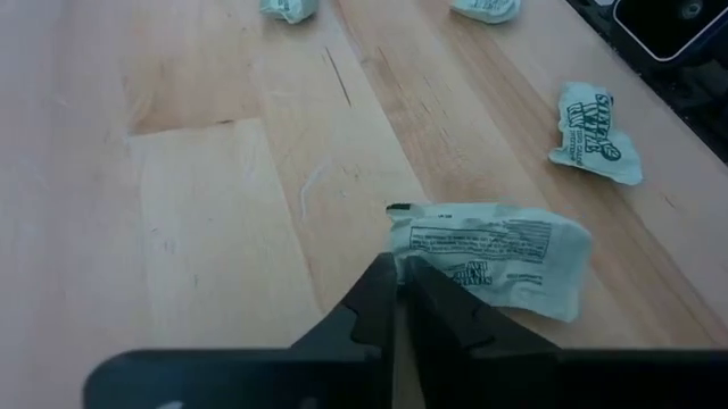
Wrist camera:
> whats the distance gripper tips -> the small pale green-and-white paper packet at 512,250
Approx. 32 millimeters.
